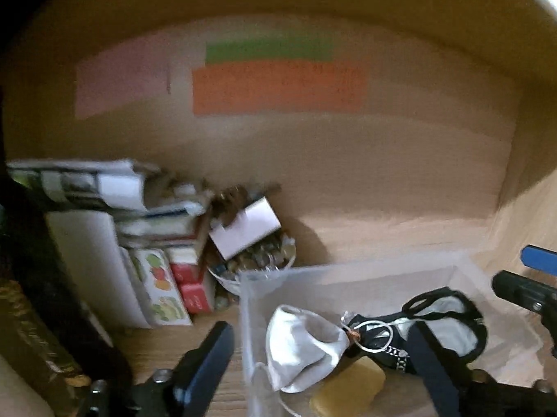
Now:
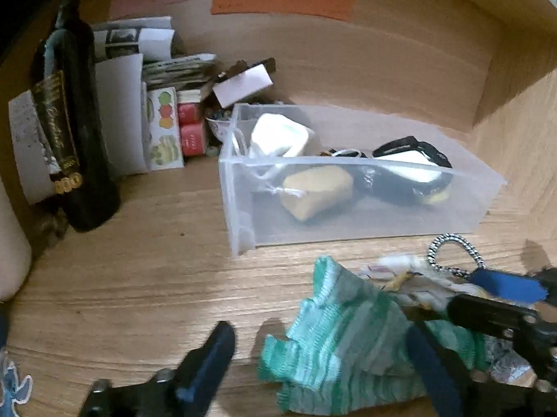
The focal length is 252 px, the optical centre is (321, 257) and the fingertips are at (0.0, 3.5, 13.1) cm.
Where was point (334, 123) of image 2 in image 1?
[356, 278]
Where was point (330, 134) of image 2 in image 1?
[351, 289]
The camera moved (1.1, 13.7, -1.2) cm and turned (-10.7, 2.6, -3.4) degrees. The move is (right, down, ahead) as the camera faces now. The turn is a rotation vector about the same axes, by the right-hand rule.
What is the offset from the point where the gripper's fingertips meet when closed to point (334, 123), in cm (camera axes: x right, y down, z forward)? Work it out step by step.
In image 1: (356, 278)
Lens distortion: too large to triangulate
Estimated depth: about 27.5 cm
Right of the camera: about 1.6 cm
Down from the camera: about -16.3 cm
From the fingertips = (right, down, depth) - fingertips = (1.6, -16.3, 27.5) - (0.0, 3.5, 13.1) = (1.6, -19.8, 14.4) cm
Would the fingertips close on that exact spot? no
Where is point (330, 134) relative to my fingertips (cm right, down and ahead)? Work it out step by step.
In image 1: (351, 289)
Lens distortion: too large to triangulate
Estimated depth: about 28.5 cm
Right of the camera: about 1.1 cm
Down from the camera: about -15.2 cm
From the fingertips = (right, down, depth) - fingertips = (1.1, -15.2, 28.5) - (0.0, 3.5, 13.1) = (1.1, -18.7, 15.4) cm
Would the fingertips close on that exact spot? no
